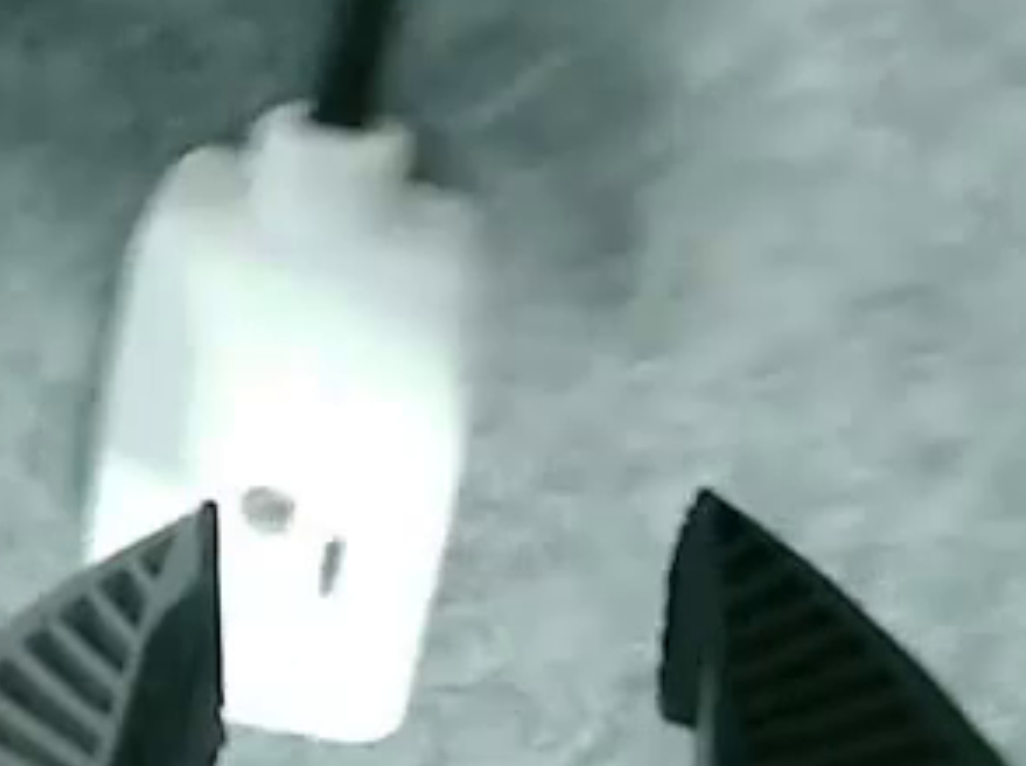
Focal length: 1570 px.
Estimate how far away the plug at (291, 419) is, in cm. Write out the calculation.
Actual span: about 3.2 cm
Edge pixels: (107, 387), (462, 449)
Span in pixels = sqrt((462 - 107)^2 + (449 - 387)^2) = 360 px
Distance from the camera = focal length * actual span / span in pixels = 1570 * 3.2 / 360 = 14.0 cm
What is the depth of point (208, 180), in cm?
13.4
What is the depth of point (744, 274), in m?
0.14
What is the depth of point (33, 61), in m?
0.14
